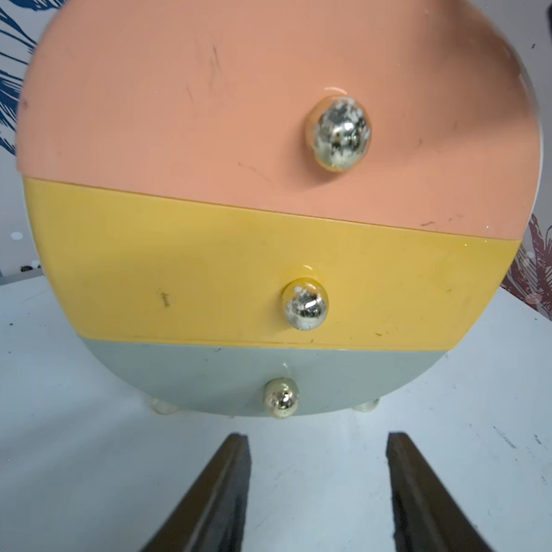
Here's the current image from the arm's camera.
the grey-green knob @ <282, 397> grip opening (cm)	2.0
